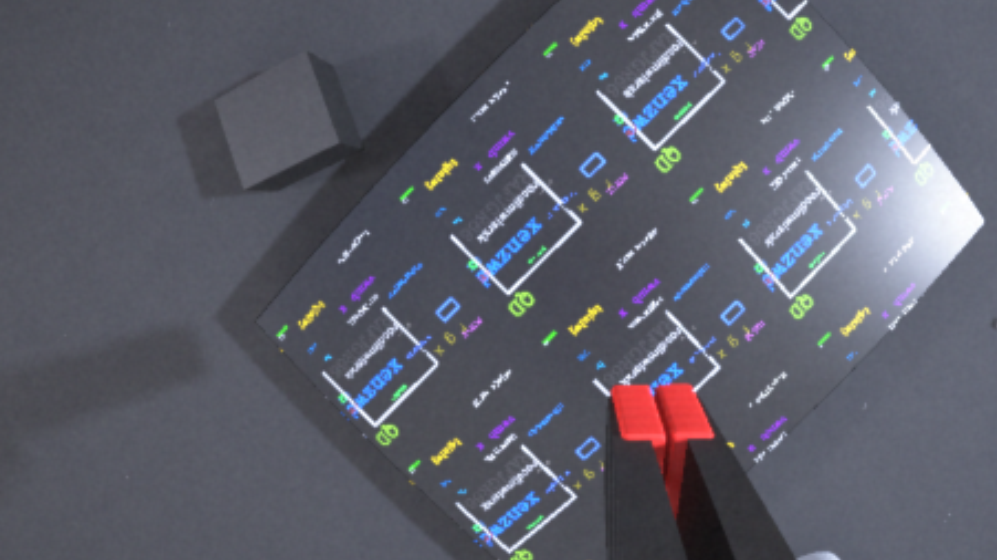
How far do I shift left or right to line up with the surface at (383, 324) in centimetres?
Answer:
That's 7.9 cm left.
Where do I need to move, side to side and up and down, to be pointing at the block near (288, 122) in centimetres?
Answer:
Move 11.7 cm left and 5.0 cm up to align with the block near (288, 122).
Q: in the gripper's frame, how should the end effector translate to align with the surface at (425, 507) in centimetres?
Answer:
Move 7.1 cm left and 11.9 cm down.
